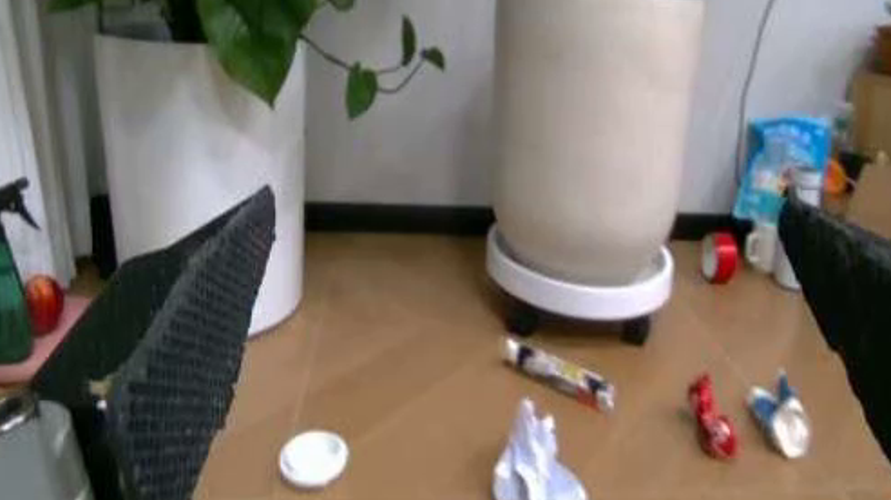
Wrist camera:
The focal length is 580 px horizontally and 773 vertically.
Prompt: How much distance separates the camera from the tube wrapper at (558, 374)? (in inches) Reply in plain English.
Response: The camera is separated from the tube wrapper at (558, 374) by 40.0in.

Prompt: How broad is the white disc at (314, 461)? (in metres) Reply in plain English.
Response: The breadth of the white disc at (314, 461) is about 0.099m.

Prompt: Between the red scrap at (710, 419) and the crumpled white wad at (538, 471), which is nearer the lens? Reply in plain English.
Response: Of the crumpled white wad at (538, 471) and the red scrap at (710, 419), the lower depth value goes to the crumpled white wad.

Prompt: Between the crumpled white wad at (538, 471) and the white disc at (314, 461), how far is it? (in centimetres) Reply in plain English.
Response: The distance separating the white disc at (314, 461) and the crumpled white wad at (538, 471) is roughly 31.6cm.

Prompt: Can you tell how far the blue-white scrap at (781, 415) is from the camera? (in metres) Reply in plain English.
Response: From the lens, the blue-white scrap at (781, 415) is about 0.911m away.

